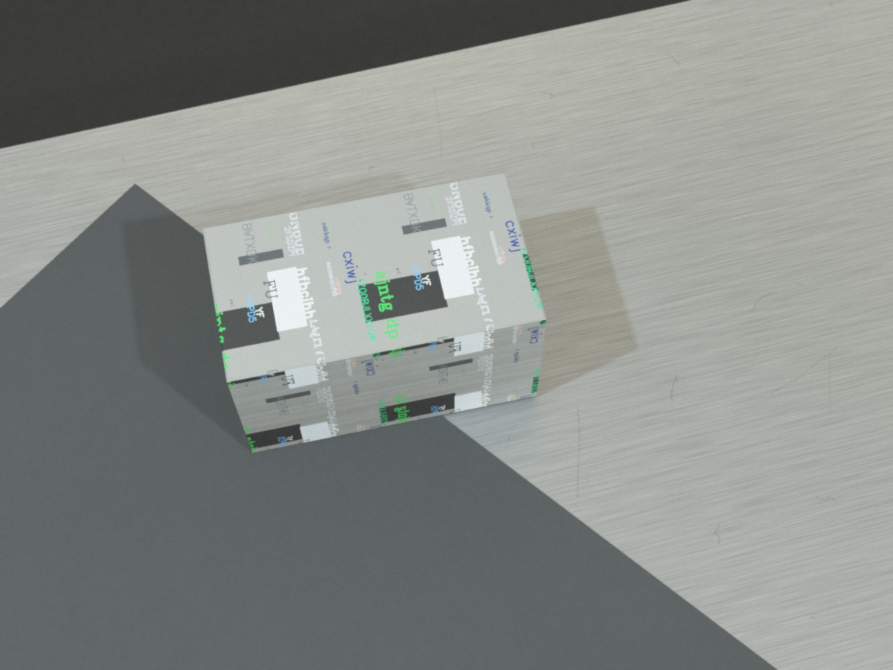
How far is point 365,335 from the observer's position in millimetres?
521

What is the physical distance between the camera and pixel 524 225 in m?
0.63

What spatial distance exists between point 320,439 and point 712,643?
0.18 meters

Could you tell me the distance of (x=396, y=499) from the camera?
570 mm

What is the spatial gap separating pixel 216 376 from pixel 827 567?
0.881 ft

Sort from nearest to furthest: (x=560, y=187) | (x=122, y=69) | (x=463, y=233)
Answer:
1. (x=463, y=233)
2. (x=560, y=187)
3. (x=122, y=69)

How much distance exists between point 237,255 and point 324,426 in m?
0.08

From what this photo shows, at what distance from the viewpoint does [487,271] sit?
0.53 m

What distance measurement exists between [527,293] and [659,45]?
20.7cm

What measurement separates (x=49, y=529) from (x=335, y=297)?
15.8cm

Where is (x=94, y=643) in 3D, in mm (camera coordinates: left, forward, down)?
(140, 544, 122)

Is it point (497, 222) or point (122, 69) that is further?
point (122, 69)

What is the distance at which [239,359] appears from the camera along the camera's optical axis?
51.7 centimetres

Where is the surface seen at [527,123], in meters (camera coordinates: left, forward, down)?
(-0.039, 0.654, -0.101)

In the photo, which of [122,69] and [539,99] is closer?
[539,99]

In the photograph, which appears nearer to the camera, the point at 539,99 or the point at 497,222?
the point at 497,222

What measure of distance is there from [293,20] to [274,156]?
45.07 inches

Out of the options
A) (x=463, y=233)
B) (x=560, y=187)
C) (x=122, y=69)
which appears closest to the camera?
(x=463, y=233)

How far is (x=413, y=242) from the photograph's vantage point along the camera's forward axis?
21.21 inches

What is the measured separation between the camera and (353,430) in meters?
0.58

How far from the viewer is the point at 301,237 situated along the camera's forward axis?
0.54 metres

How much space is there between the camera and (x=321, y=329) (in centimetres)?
52.2

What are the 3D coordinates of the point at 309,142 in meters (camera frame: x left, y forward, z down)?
(0.065, 0.650, -0.091)
